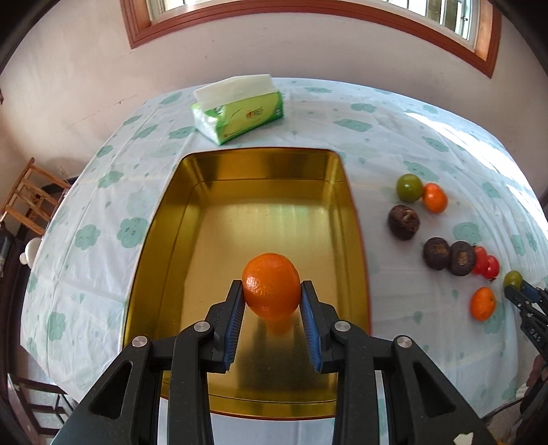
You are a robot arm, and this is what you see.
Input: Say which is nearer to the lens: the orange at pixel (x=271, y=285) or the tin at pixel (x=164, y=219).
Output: orange
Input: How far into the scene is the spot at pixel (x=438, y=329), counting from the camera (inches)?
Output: 6
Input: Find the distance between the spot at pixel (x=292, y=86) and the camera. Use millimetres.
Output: 427
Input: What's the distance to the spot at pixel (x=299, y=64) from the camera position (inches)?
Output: 23
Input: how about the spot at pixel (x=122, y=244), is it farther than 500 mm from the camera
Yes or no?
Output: no
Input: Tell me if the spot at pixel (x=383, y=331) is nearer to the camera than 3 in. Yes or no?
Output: no
